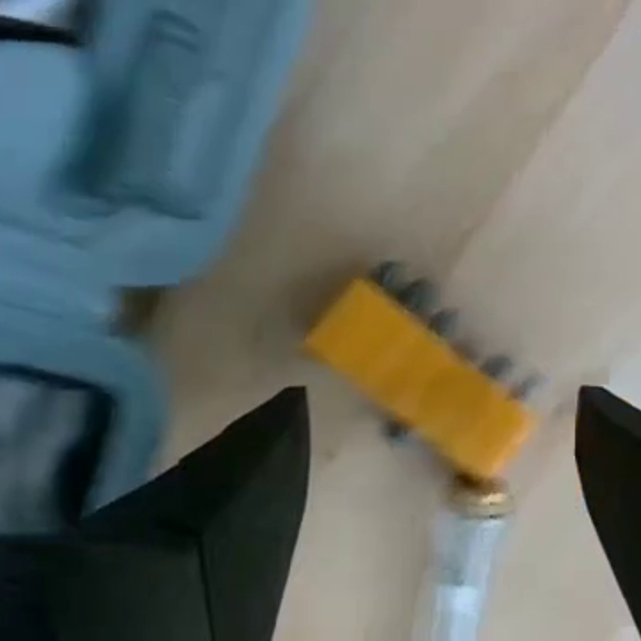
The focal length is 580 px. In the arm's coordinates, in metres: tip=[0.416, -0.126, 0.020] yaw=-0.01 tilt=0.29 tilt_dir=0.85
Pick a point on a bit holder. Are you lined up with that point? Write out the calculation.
Bit holder: pixel (421, 378)
Where the gripper would land: (442, 398)
Error right in the image ~ -0.005 m
Error up in the image ~ 0.005 m
Image right, in the arm's axes = (cos(yaw), sin(yaw)) = (cos(-0.01), sin(-0.01)) = (1.000, -0.010)
Image up, in the arm's axes = (-sin(yaw), cos(yaw)) = (0.010, 1.000)
Move = error right * image right + error up * image up = -0.005 * (1.000, -0.010) + 0.005 * (0.010, 1.000) = (-0.005, 0.005) m
Target = tip + move = (0.416, -0.126) + (-0.005, 0.005) = (0.411, -0.121) m
Length of the move = sqrt((-0.005)**2 + 0.005**2) = 0.007 m
Lined up (within 0.02 m)? 0.007 < 0.02, so yes
